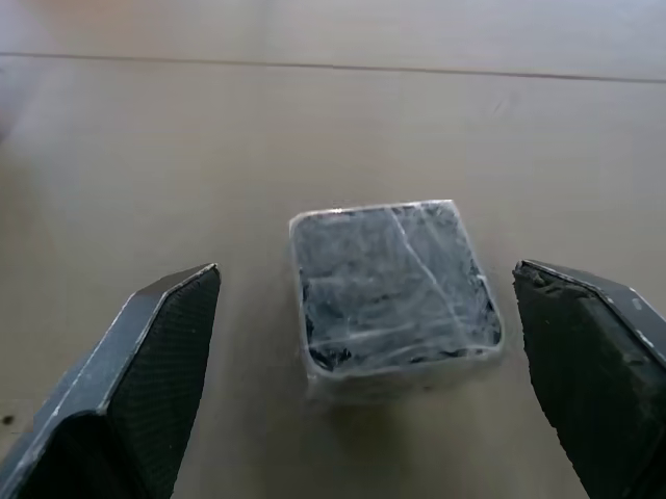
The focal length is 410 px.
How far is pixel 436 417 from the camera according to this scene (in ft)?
0.321

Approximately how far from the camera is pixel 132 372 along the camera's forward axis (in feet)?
0.194

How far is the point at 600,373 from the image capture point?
64 mm

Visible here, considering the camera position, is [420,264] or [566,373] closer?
[566,373]

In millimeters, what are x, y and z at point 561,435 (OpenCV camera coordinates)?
(43, 34, 75)

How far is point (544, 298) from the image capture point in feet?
0.272

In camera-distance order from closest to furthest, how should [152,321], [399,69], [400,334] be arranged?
[152,321] → [400,334] → [399,69]

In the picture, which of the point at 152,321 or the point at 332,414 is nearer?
the point at 152,321

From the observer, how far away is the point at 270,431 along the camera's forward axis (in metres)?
0.090

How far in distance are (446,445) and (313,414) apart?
3.1cm

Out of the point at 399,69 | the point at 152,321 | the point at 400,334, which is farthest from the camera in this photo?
the point at 399,69

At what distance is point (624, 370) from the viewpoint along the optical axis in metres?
0.060

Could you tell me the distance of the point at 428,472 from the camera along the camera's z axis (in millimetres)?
90

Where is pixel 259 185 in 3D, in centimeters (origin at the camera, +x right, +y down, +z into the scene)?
(-2.2, -2.1, 13.5)

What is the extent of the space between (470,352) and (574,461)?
1.01 inches

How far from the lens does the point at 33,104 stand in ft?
0.537

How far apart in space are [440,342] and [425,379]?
0.011 meters

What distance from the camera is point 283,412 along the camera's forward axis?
94 mm

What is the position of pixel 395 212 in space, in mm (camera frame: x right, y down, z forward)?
(18, -10, 110)

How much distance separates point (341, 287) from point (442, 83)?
126 millimetres

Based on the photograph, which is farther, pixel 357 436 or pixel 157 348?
pixel 357 436

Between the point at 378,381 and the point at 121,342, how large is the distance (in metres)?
0.051

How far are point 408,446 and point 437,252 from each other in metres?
0.047
